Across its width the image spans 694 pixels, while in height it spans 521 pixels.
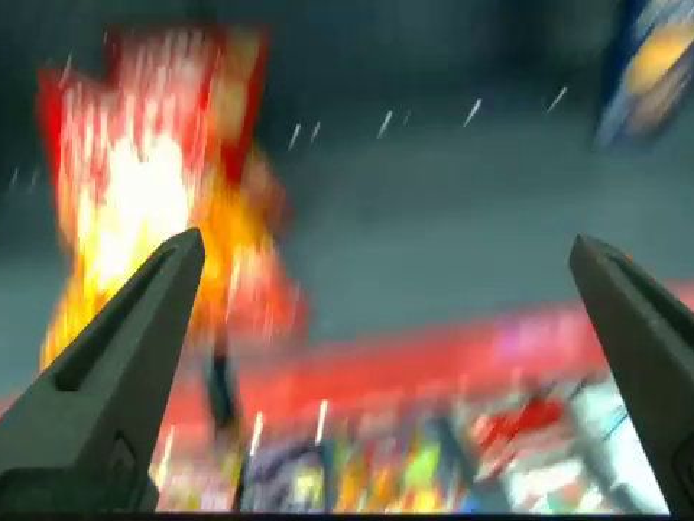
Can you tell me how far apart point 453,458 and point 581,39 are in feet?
1.661

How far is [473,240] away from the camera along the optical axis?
352 millimetres

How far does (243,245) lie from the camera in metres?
0.273

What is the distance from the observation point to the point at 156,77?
0.378m

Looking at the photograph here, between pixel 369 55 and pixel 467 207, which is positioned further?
pixel 369 55

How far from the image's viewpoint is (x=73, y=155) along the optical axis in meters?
0.280

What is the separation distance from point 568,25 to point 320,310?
0.401 metres

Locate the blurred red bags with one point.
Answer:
[153,159]

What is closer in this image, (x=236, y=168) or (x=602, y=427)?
(x=236, y=168)

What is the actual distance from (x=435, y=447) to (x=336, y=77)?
0.461 meters

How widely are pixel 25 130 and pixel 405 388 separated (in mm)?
417

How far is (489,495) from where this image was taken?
571 mm

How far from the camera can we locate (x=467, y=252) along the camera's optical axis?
1.116 ft

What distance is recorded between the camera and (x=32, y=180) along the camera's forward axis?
44.9 centimetres

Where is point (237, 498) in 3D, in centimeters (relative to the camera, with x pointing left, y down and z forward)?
(13.5, 29.5, 58.9)

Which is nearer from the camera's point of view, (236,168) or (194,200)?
(194,200)

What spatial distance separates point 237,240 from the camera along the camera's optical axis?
27.2cm

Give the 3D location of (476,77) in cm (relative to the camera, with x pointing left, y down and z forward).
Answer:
(-13.3, -18.7, 49.1)
